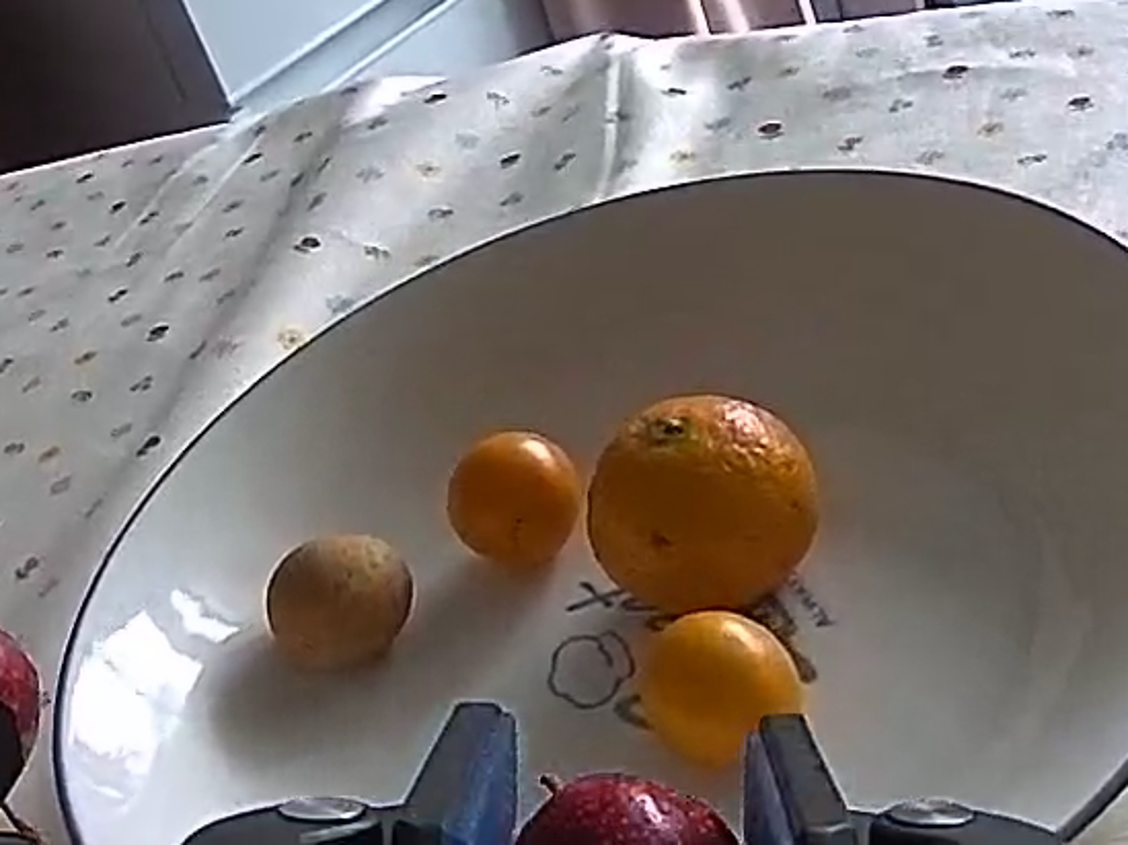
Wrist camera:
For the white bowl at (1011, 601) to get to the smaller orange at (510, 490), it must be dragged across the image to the left.
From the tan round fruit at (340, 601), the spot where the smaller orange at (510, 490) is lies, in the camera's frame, 3.1 cm right, 2.0 cm up and 1.2 cm forward.
